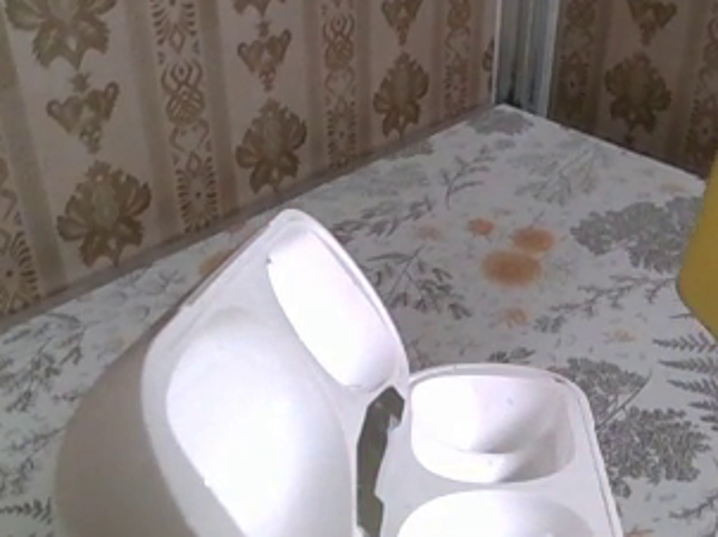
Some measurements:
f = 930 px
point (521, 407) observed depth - 0.093 metres.
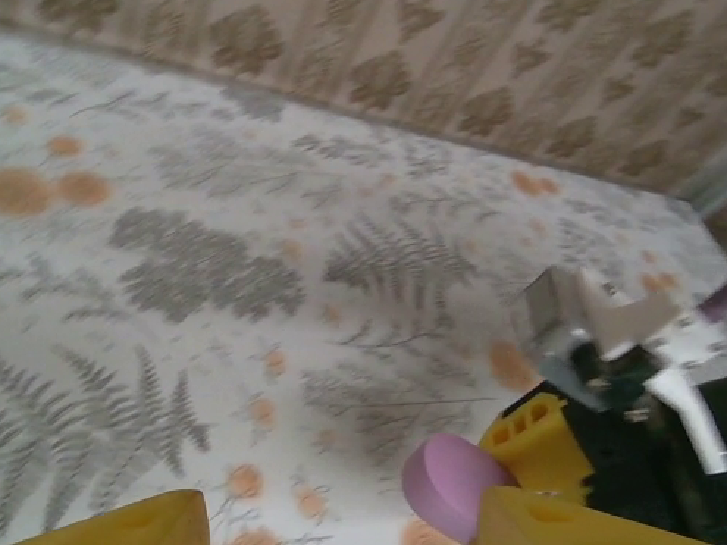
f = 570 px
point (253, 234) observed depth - 0.408 metres.
